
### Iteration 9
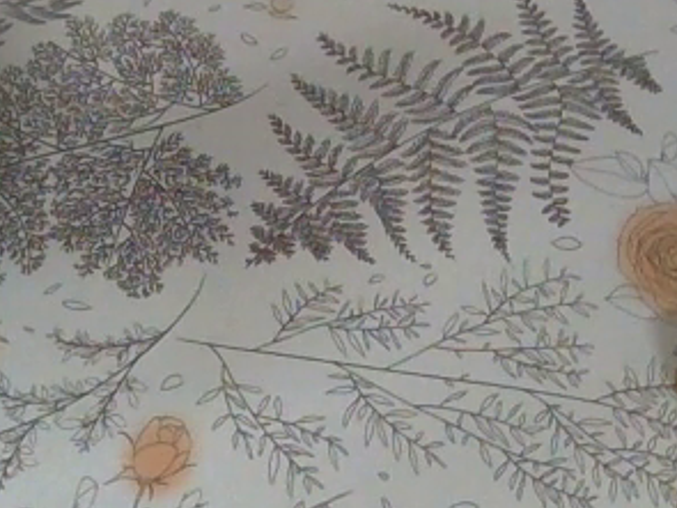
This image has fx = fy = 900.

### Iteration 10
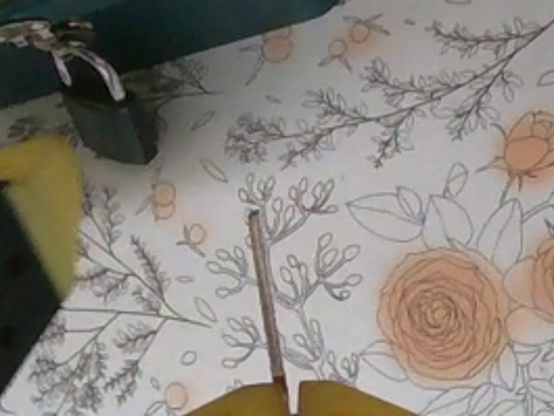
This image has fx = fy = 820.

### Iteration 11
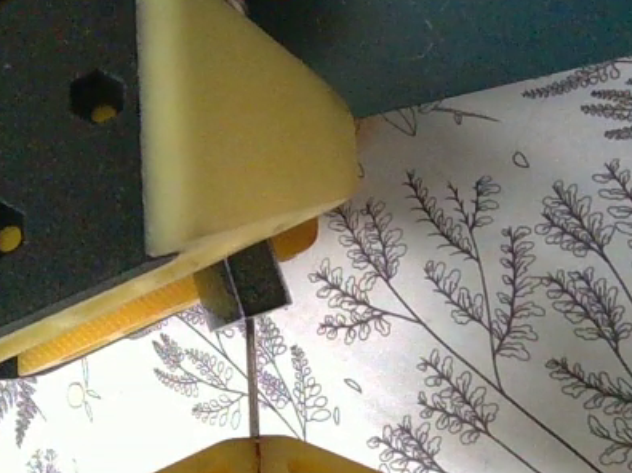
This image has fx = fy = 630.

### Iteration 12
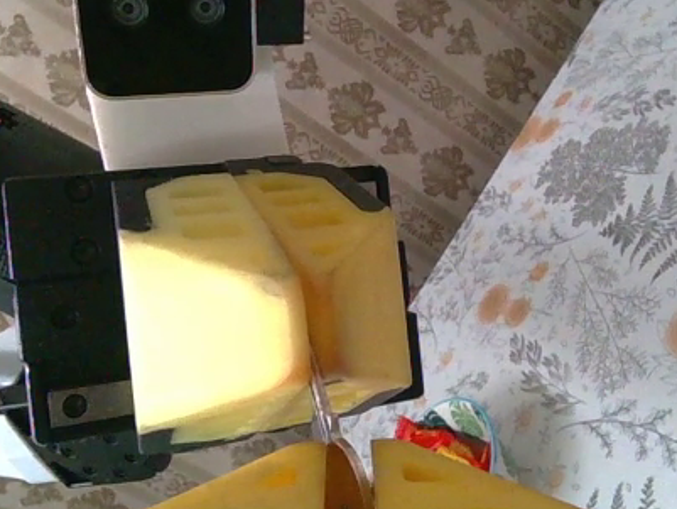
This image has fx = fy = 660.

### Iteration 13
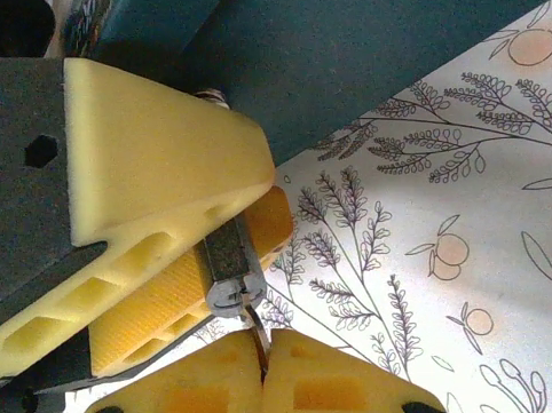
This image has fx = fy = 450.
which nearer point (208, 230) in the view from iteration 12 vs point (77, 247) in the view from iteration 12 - point (208, 230) in the view from iteration 12
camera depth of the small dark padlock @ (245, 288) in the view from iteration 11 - 3.5 inches
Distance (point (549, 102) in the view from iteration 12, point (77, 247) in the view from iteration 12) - 25.2 inches
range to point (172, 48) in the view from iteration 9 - 12.3 inches
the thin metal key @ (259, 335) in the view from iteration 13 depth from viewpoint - 3.4 inches
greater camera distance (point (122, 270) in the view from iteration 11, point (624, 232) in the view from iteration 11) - point (624, 232) in the view from iteration 11
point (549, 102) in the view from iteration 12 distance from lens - 27.7 inches
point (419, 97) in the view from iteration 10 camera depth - 10.0 inches
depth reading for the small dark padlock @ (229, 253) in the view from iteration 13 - 3.4 inches
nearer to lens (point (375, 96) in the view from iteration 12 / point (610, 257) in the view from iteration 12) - point (610, 257) in the view from iteration 12
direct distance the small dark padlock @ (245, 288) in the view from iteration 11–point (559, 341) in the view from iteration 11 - 2.6 inches
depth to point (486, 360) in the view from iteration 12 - 22.1 inches
